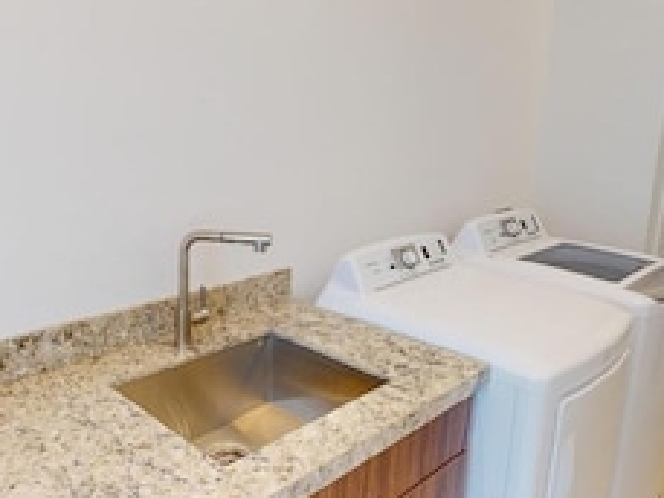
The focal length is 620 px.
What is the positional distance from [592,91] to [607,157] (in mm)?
273

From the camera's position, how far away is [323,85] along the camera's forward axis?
1717mm

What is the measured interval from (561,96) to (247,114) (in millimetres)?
1752

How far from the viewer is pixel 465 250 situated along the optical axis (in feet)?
7.43

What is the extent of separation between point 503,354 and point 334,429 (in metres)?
0.50

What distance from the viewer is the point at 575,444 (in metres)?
1.57

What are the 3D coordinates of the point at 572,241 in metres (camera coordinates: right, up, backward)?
(0.88, 0.04, -2.70)

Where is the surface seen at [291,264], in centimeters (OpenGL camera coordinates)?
(-14, -4, -172)

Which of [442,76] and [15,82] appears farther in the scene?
[442,76]

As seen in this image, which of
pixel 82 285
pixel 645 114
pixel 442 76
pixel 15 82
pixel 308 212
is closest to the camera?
pixel 15 82

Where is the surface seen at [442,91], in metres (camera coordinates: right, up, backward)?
(0.33, 0.54, -2.20)

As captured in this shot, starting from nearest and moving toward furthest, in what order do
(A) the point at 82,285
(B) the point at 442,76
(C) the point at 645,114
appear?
(A) the point at 82,285 → (B) the point at 442,76 → (C) the point at 645,114

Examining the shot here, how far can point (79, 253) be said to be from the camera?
1204mm

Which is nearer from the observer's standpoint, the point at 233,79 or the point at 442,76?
the point at 233,79

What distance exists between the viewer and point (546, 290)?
1929 mm

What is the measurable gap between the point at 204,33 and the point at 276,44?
241mm

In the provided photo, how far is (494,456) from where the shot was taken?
1.47 metres

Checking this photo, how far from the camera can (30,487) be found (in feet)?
2.77

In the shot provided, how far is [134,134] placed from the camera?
4.12 ft

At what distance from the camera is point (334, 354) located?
143 centimetres

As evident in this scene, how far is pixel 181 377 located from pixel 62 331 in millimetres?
280

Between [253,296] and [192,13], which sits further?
[253,296]

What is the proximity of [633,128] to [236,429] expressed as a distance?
2021mm
